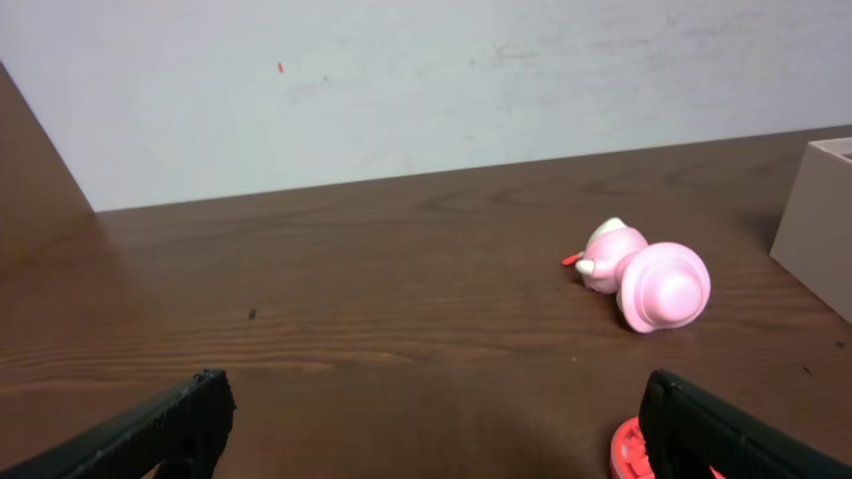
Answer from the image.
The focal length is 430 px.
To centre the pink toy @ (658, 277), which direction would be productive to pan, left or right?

right

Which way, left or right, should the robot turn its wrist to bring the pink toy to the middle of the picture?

right

